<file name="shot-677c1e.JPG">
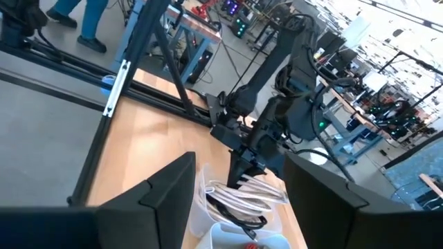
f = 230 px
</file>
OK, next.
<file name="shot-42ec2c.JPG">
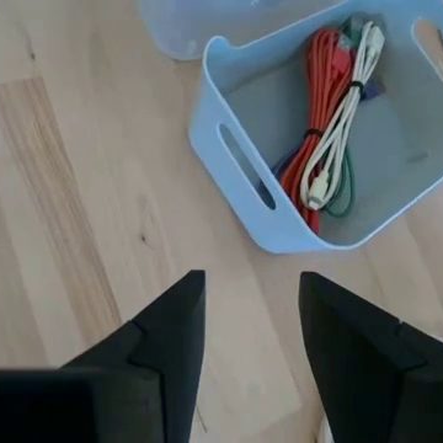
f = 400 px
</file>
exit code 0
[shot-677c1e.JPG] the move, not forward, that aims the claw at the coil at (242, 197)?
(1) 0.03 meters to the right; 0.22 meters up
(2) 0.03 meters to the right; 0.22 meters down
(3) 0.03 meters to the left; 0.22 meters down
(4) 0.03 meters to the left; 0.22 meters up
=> (2)
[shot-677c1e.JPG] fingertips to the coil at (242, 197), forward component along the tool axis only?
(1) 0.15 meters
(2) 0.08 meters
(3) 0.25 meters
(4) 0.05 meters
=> (3)
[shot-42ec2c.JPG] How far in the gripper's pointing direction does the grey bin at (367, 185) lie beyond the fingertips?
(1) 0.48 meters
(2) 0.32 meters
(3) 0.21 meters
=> (3)
